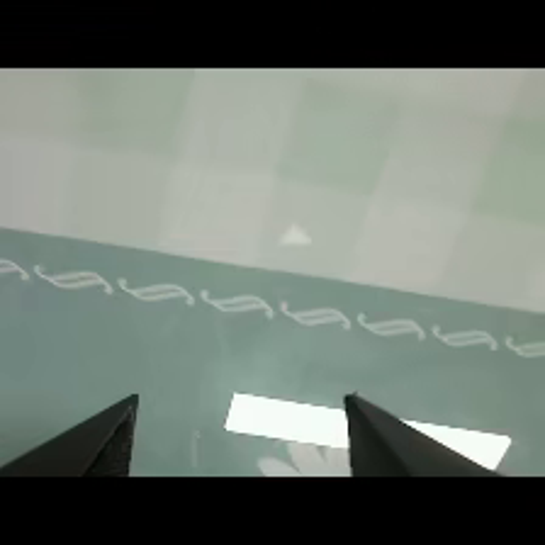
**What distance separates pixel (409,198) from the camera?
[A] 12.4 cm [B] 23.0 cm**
B

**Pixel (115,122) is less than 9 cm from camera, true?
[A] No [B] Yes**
A

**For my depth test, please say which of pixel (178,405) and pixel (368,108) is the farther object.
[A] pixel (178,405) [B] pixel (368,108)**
A

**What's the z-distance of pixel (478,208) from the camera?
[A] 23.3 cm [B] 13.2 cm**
A

